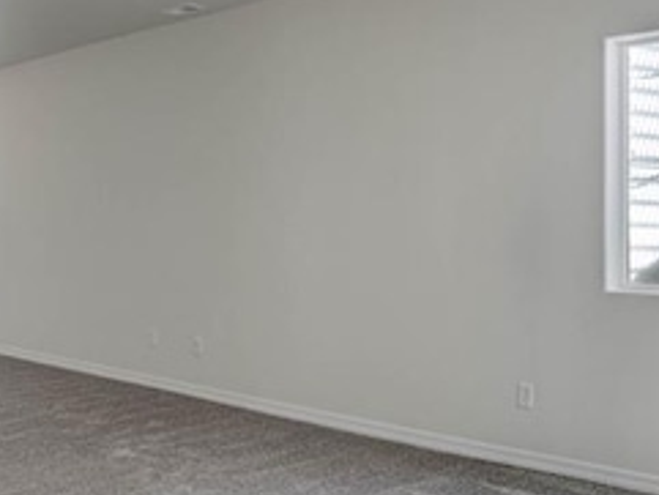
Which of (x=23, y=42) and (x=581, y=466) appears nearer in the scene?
(x=581, y=466)

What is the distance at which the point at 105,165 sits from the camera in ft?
22.6

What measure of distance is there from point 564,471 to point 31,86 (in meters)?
5.53

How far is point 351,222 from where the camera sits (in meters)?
5.19

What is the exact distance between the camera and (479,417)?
4633mm

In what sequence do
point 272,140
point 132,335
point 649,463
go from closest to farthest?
point 649,463 < point 272,140 < point 132,335

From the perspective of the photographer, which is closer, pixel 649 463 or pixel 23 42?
pixel 649 463

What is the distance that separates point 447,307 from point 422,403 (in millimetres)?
548

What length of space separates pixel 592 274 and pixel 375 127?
4.91 feet

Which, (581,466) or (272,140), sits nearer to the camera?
(581,466)

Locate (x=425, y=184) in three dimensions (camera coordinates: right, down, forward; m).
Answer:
(0.50, -0.34, 4.83)

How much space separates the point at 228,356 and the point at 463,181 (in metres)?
2.16

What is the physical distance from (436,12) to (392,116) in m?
0.61

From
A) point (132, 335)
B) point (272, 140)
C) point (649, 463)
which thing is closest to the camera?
point (649, 463)

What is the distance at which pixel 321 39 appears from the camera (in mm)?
5312

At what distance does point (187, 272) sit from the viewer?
6.23 metres

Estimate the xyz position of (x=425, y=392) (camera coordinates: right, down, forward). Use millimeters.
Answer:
(504, 772, 4864)

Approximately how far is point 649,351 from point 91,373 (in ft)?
14.6

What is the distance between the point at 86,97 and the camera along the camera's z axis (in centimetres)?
705

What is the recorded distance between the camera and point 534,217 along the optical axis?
440 cm

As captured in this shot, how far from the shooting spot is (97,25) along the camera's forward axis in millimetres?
6244

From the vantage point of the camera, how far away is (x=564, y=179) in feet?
14.1

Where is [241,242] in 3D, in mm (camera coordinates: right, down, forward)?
(-580, -40, 5839)
